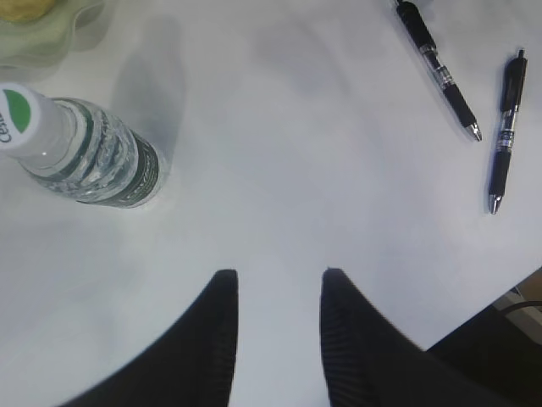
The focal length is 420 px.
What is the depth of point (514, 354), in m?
0.596
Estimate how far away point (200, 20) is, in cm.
37.9
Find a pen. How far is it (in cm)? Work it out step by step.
Position in the image: (517, 68)
Endpoints: (495, 213), (517, 56)
Size in the image = √((517 − 495)² + (213 − 56)²) = 159 px
Actual size ≈ 14.0 cm
Distance from the camera = focal length × actual size ÷ size in the image = 420 × 14.0 ÷ 159 = 37.0 cm
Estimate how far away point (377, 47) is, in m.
0.378
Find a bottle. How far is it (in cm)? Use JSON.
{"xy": [72, 146], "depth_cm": 22.5}
